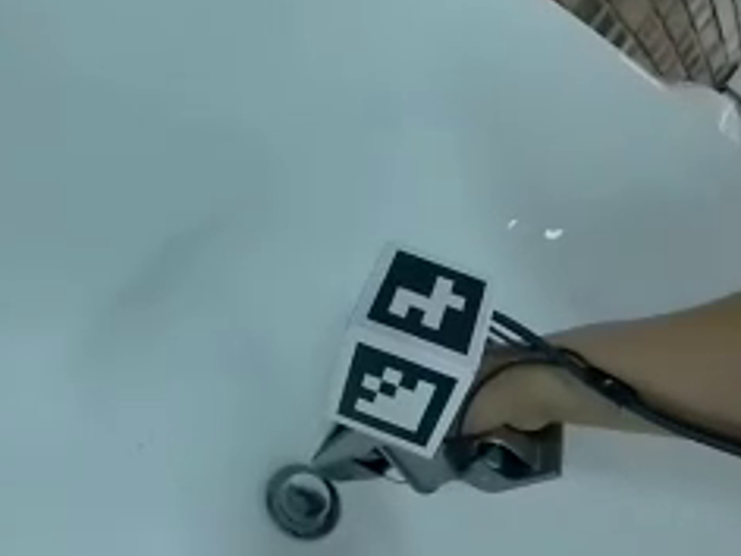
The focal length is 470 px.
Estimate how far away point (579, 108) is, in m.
0.398
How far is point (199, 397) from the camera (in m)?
0.370
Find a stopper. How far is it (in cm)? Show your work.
Location: (299, 504)
Edges: (275, 475), (331, 530)
Apparent size = sqrt((331 - 275)^2 + (530 - 475)^2) = 78 px
True size ≈ 6.4 cm
Distance from the camera = focal length * true size / apparent size = 470 * 6.4 / 78 = 38.6 cm
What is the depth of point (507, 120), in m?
0.412
